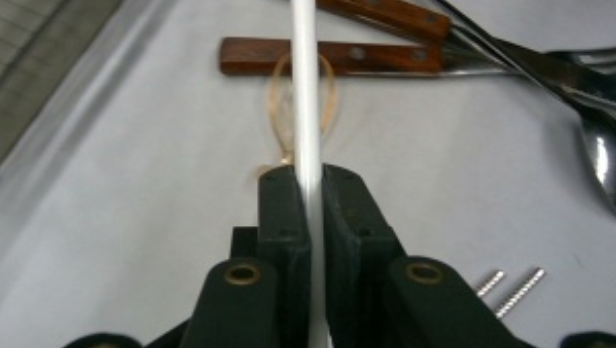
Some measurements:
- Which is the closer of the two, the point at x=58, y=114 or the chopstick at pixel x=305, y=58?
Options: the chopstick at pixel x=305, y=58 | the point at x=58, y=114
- the chopstick at pixel x=305, y=58
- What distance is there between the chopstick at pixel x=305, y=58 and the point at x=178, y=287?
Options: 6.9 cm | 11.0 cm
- 11.0 cm
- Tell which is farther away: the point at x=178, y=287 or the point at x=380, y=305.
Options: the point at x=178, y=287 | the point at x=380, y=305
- the point at x=178, y=287
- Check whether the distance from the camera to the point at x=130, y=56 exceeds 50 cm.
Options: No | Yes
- No
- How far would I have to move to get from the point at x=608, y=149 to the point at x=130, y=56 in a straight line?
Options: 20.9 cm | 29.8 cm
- 20.9 cm
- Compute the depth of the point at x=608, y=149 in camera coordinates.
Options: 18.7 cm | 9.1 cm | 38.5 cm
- 18.7 cm
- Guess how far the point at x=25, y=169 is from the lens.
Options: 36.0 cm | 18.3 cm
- 18.3 cm
